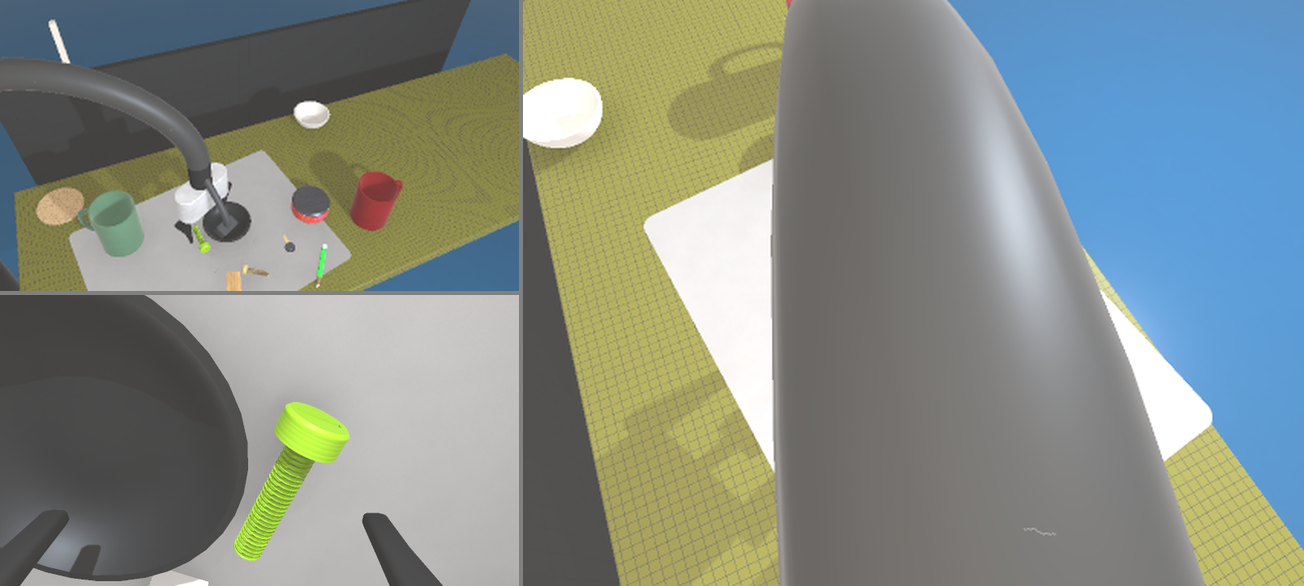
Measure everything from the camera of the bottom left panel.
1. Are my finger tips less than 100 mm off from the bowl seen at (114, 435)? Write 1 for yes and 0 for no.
1
